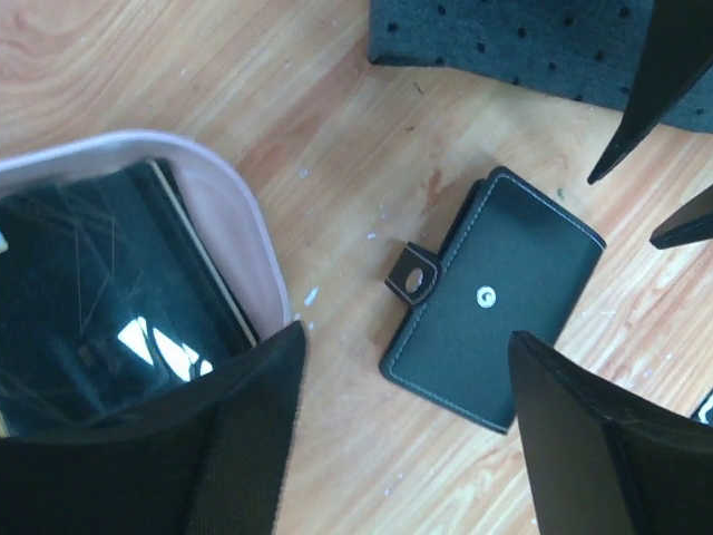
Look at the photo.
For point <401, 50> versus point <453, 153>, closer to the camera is point <401, 50>.
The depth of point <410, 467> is 0.235 m.
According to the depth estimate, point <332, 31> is 0.209 m from the camera.
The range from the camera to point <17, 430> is 0.189 m.
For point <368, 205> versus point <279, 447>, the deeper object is point <368, 205>.
